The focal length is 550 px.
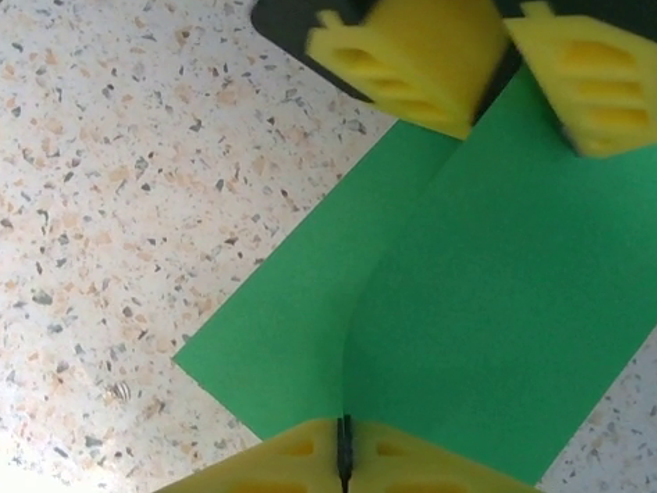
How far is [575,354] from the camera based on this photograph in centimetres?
11.4

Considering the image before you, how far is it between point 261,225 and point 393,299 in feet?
0.167

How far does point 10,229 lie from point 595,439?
0.570 ft

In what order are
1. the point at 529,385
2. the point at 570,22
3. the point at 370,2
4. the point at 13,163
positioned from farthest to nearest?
1. the point at 13,163
2. the point at 529,385
3. the point at 370,2
4. the point at 570,22

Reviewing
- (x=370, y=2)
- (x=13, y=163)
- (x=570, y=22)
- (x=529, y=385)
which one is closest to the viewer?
(x=570, y=22)

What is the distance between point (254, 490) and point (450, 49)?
8.8 cm

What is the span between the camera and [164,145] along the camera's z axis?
0.145 meters

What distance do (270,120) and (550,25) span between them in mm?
96

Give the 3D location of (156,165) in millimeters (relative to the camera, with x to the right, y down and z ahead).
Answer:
(-45, -21, 144)

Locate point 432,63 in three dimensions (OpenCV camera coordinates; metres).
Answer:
(0.020, -0.036, 0.105)

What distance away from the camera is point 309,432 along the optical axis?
8.3 centimetres

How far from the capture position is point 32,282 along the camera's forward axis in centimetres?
13.6

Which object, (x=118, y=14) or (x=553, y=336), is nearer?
(x=553, y=336)

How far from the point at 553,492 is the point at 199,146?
0.466ft

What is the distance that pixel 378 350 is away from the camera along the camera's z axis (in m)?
0.112

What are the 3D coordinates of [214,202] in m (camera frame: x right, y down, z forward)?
(-0.030, -0.012, 0.147)

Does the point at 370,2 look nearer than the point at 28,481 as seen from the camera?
Yes

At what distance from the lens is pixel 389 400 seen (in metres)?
0.110

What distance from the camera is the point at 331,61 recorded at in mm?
106

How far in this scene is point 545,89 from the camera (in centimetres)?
8.7

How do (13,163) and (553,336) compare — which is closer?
(553,336)

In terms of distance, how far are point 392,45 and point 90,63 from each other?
89 mm

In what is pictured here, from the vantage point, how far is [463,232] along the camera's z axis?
4.42 inches
